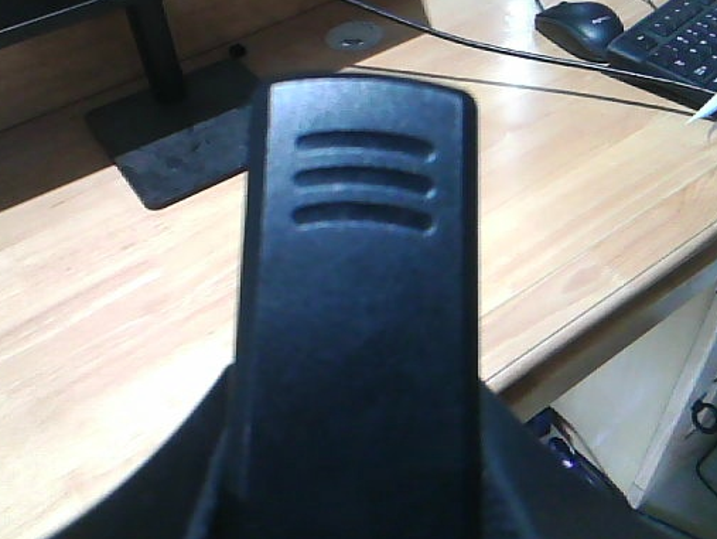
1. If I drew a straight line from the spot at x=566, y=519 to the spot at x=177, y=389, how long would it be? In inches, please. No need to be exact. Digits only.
16
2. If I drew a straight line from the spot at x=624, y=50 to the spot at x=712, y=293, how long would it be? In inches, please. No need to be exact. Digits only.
12
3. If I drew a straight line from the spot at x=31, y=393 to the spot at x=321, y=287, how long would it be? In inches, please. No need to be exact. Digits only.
17
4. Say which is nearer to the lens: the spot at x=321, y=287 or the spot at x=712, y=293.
spot at x=321, y=287
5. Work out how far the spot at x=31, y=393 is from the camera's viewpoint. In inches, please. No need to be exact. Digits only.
18
